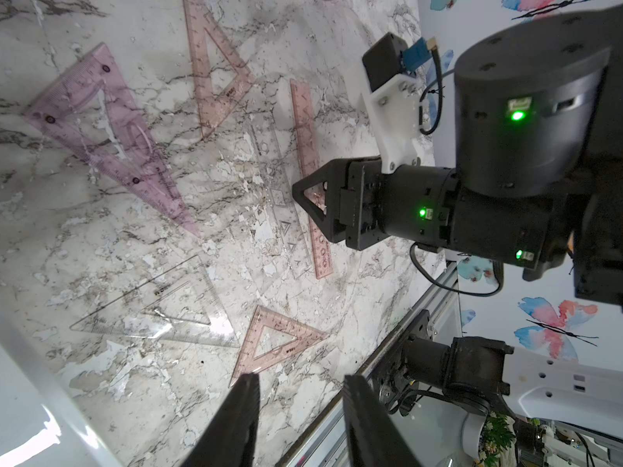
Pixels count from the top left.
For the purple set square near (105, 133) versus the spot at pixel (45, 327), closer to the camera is the spot at pixel (45, 327).
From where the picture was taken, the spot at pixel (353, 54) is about 37.0 centimeters away.
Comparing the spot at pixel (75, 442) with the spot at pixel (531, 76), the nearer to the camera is the spot at pixel (531, 76).
